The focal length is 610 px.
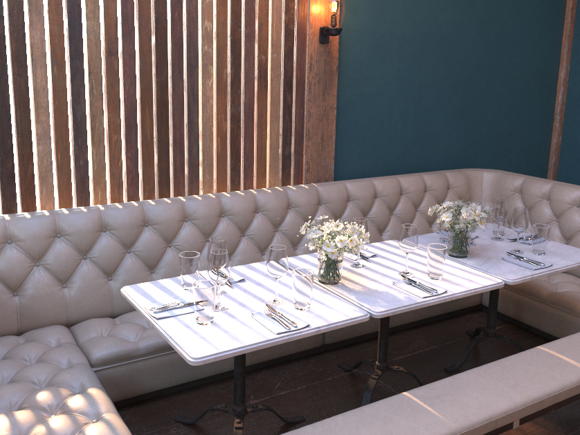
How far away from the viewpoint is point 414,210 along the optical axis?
176 inches

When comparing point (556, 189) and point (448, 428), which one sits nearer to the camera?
point (448, 428)

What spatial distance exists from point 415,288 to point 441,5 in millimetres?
2709

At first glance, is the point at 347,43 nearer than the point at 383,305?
No

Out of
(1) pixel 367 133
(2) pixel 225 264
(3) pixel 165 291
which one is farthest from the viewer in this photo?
(1) pixel 367 133

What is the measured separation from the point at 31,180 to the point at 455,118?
3.24m

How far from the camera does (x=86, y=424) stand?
2.38m

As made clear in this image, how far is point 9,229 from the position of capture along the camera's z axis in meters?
3.11

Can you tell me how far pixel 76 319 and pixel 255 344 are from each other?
1441 millimetres

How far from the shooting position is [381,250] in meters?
3.36

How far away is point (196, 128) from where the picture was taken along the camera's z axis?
3.72 meters

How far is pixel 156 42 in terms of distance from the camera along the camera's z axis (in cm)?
347

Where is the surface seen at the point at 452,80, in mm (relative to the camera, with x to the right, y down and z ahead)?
(1294, -1088, 4825)

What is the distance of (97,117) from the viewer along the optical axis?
11.1 feet

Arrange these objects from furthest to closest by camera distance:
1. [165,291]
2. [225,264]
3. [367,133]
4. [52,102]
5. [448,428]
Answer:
[367,133], [52,102], [165,291], [225,264], [448,428]

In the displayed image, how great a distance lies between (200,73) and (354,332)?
1.82m

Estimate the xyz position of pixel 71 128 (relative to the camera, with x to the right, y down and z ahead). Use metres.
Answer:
(-1.21, -0.49, 3.37)

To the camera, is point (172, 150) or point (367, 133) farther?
point (367, 133)

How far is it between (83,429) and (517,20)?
454 centimetres

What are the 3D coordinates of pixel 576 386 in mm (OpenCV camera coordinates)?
(1198, 707, 2600)

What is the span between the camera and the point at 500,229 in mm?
3666

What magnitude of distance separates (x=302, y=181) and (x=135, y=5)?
5.17ft

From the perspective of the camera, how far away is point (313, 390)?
127 inches
